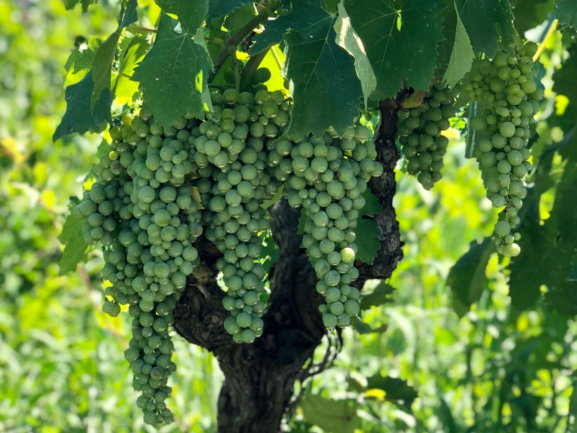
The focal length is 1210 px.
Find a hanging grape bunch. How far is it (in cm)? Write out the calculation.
Location: (145, 242)
Opposite edges: (140, 111), (151, 423)
Span in pixels = sqrt((151 - 140)^2 + (423 - 111)^2) = 312 px
Physical span: about 30.0 cm
Depth = focal length * physical span / span in pixels = 1210 * 30.0 / 312 = 116.3 cm
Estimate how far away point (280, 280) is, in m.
1.513
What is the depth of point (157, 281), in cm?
114.4
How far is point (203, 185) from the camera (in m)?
1.175
